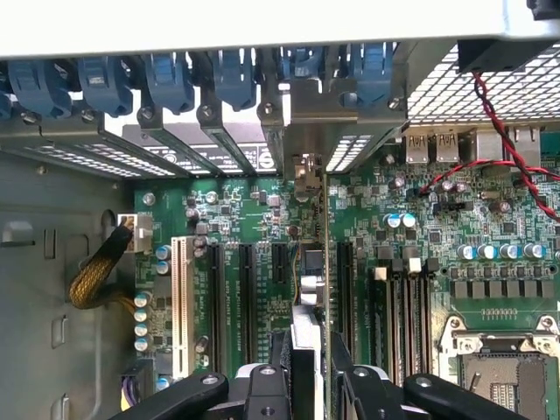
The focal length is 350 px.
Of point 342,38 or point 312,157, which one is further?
point 312,157

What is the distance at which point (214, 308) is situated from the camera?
22.1 centimetres

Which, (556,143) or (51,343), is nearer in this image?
(51,343)

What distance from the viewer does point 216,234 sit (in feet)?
0.737

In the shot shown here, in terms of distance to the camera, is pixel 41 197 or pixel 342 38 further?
pixel 41 197

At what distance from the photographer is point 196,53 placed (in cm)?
10.3

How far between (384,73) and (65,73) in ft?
0.327

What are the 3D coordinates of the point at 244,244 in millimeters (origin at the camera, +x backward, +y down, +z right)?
(-215, 19, -22)

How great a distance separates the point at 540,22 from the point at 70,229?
198mm

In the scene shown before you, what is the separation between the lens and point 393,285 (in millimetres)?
211

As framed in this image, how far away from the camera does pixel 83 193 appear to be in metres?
0.186

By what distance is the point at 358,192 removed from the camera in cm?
22.1

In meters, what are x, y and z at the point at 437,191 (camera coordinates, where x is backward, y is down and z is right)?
(-0.214, -0.014, 0.099)

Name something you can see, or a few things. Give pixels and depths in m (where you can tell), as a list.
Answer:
- gpu [315, 262]
- motherboard [237, 219]: 0.224 m

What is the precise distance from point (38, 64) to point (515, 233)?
0.836 feet

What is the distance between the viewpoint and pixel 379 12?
0.071 m

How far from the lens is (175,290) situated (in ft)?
0.694

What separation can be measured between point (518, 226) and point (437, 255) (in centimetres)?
5.4
